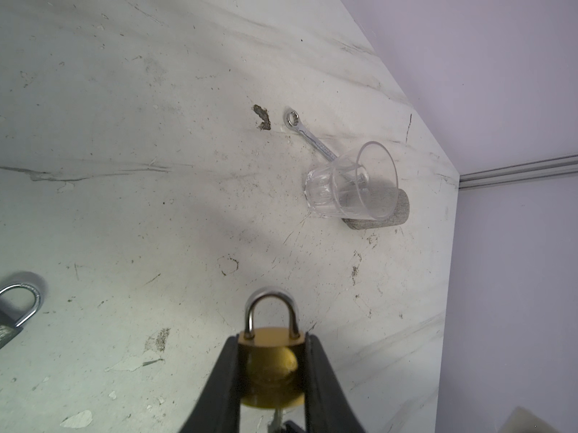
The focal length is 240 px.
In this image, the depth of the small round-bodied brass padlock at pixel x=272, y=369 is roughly 7.6 centimeters.
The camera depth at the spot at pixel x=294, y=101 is 33.0 centimeters.
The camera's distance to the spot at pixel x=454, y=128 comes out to 59.4 centimeters.
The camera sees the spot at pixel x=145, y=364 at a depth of 20.2 centimeters.
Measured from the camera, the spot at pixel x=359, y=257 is 39.9 centimeters away.
